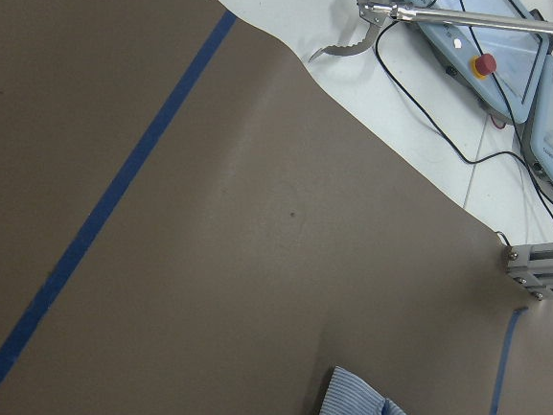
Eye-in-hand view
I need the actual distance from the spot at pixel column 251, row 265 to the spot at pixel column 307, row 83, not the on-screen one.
approx. 16.4 centimetres
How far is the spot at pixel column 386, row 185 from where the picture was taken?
approx. 40.5 centimetres
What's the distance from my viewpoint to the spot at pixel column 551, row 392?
approx. 47.6 centimetres
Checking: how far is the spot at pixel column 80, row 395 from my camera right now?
approx. 24.7 centimetres
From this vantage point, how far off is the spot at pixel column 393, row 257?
approx. 39.3 centimetres
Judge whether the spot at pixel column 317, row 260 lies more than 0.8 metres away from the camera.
nope
